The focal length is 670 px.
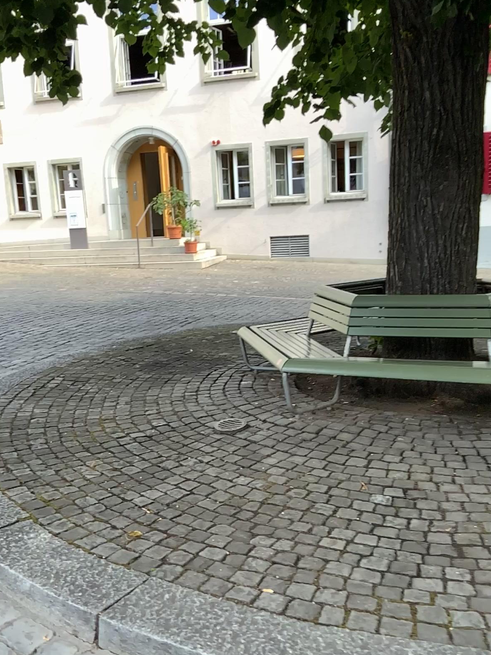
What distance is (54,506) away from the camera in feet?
9.73

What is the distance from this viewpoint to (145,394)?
15.9 ft

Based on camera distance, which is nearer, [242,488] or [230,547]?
[230,547]

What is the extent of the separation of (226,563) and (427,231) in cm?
286

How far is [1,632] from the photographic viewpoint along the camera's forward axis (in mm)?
2231

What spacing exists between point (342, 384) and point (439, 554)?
7.48ft

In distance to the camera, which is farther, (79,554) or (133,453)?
(133,453)

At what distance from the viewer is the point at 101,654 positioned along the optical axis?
2090 millimetres

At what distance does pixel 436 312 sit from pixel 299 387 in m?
1.12

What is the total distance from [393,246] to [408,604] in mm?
2951

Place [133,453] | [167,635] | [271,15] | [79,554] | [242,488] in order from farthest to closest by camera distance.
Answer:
[271,15]
[133,453]
[242,488]
[79,554]
[167,635]

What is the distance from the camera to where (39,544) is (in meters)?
2.62

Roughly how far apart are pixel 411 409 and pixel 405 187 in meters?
1.50

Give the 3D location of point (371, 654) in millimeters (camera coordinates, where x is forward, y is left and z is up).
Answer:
(1925, -364, -946)

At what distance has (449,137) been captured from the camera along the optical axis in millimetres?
4384

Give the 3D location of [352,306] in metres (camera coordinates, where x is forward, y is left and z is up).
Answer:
(4.46, -0.71, 0.14)

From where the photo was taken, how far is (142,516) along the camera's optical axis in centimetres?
287

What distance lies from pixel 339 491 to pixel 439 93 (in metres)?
2.73

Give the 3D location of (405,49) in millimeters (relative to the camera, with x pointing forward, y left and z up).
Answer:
(4436, -1055, 1832)

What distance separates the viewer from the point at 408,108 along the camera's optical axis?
445 cm

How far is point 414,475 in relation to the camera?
3205 mm

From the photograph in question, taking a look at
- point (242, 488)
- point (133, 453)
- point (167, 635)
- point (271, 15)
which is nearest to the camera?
point (167, 635)

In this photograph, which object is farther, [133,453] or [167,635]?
[133,453]
